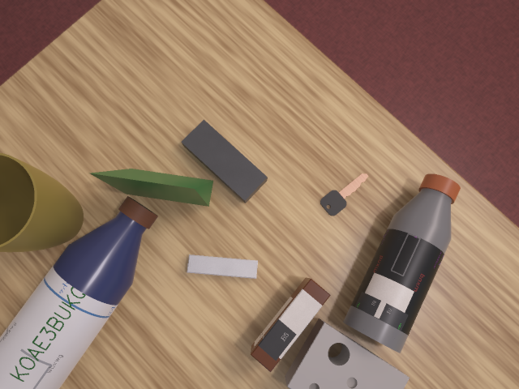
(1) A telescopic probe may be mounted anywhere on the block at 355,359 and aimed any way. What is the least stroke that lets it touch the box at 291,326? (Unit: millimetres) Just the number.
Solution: 10
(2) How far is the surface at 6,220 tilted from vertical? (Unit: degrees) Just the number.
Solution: 9
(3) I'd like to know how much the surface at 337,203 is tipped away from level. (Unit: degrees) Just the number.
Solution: 0
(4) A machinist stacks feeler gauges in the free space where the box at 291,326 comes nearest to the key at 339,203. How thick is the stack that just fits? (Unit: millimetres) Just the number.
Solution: 60
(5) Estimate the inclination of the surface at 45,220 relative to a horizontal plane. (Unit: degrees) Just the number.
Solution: 89
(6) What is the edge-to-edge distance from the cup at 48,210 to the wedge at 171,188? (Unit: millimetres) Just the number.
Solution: 31
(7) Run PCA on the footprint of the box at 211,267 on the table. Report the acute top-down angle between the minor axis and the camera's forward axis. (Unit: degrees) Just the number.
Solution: 5
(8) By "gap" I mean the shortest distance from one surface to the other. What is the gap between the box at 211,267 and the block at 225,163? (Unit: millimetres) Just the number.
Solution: 50
